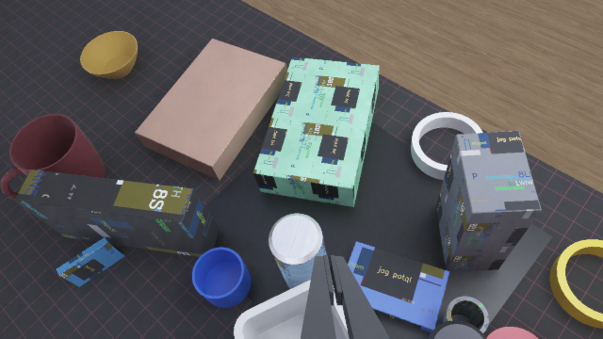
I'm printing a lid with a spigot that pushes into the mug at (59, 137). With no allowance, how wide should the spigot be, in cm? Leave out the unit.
8.5
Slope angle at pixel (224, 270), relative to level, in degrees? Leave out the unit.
0
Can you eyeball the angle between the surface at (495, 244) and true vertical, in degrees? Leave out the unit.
0
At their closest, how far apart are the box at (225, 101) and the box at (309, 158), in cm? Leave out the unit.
1.2
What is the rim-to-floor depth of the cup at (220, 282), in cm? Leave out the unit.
3.7
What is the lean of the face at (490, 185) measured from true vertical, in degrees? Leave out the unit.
90
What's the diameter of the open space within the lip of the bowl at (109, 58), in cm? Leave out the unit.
9.2
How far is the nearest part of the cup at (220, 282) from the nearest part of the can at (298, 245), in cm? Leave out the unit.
4.4
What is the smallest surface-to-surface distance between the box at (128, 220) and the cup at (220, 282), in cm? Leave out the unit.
1.1
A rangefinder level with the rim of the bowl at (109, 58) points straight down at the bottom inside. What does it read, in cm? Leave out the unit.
3.5
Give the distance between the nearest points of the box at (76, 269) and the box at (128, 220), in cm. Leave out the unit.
0.6
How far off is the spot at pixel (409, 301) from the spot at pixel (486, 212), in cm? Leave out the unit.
16.1
